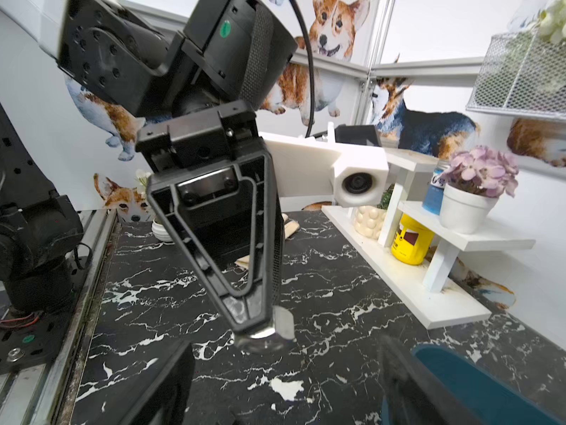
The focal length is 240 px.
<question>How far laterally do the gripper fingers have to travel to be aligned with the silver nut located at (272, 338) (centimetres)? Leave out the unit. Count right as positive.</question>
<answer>-0.7</answer>
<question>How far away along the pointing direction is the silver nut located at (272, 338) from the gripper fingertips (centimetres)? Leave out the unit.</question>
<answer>0.7</answer>
